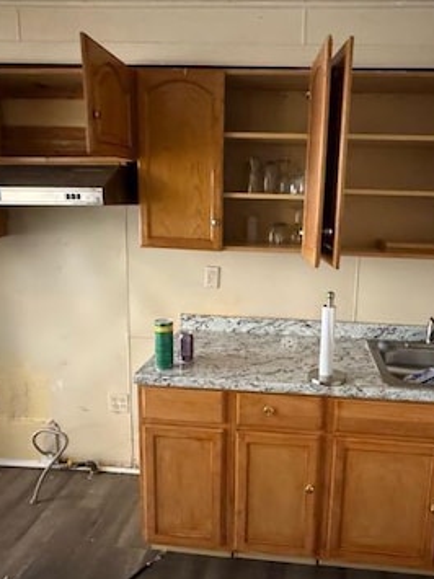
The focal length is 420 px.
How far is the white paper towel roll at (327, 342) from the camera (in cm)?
162.4
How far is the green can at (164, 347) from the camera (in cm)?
173.0
